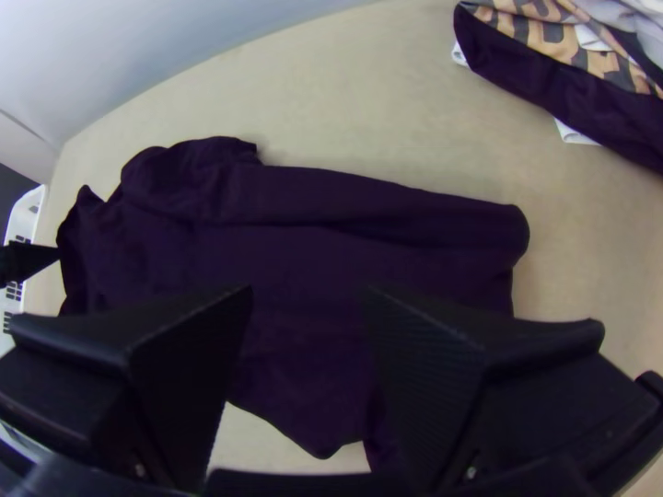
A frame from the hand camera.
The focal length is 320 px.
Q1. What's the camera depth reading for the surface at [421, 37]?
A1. 11.5 inches

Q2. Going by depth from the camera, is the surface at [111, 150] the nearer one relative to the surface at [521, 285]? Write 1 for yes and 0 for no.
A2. 0

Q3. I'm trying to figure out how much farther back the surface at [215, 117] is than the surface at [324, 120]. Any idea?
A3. 2.4 inches

